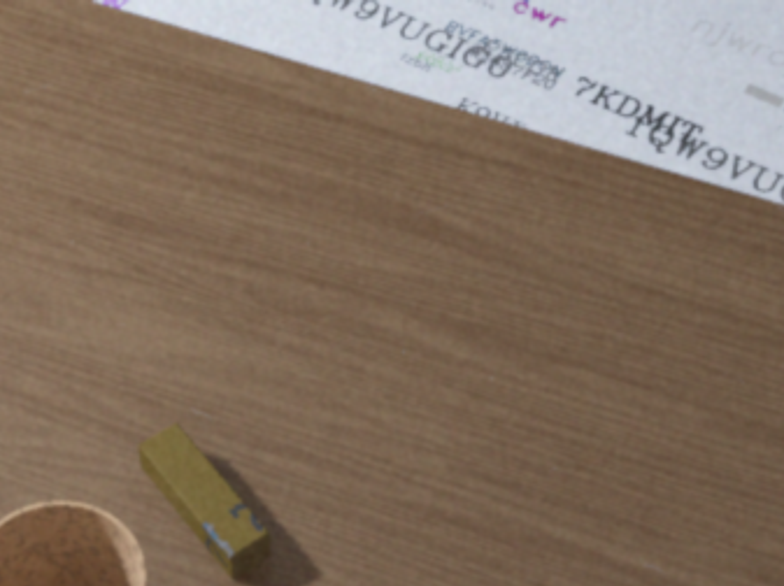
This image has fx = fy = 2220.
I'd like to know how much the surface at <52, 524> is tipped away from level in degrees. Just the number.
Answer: 85
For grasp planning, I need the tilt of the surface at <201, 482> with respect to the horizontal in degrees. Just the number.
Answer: 0
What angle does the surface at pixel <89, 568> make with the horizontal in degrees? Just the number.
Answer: 81
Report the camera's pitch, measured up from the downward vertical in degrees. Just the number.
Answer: 37
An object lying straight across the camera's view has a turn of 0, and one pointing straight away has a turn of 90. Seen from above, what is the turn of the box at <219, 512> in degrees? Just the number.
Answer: 53
